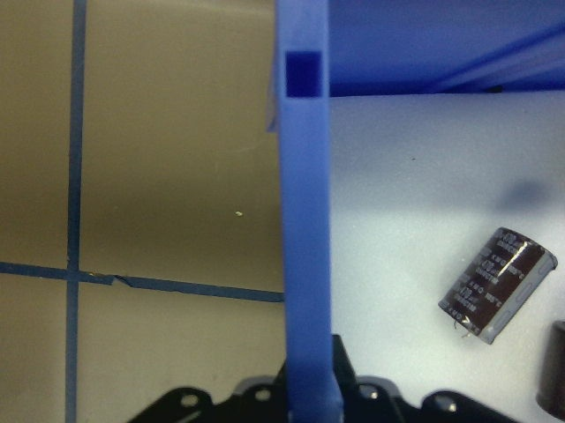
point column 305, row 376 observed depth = 10 centimeters
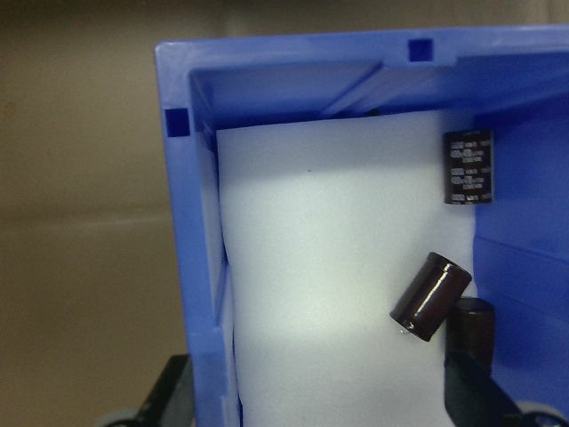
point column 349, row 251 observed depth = 27 centimeters
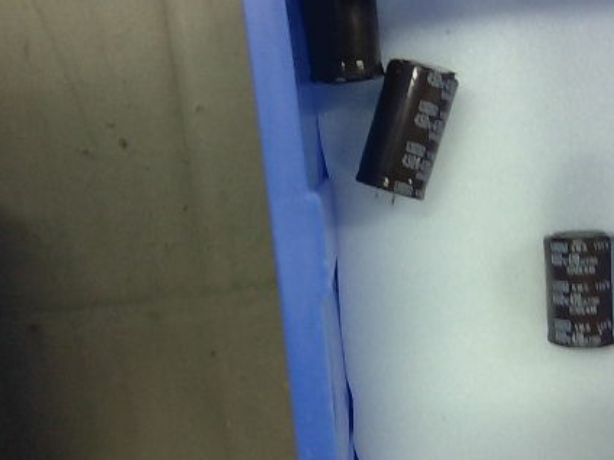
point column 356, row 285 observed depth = 30 centimeters
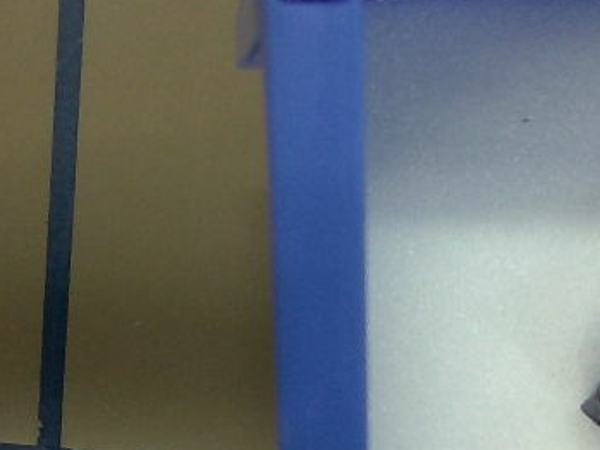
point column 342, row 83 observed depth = 9 centimeters
